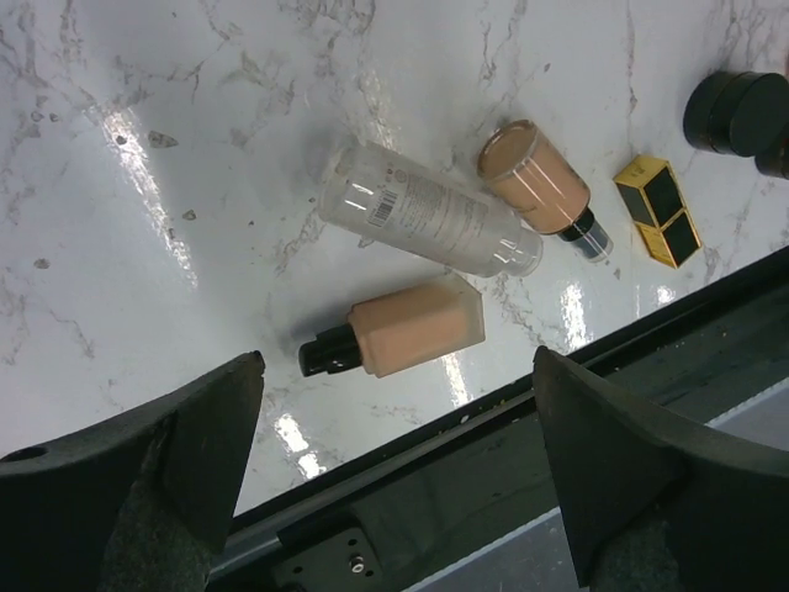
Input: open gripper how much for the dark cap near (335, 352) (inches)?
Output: About 0.9 inches.
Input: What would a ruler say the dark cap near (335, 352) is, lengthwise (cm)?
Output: About 3.2 centimeters.
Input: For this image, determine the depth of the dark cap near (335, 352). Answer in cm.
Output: About 24.8 centimeters.
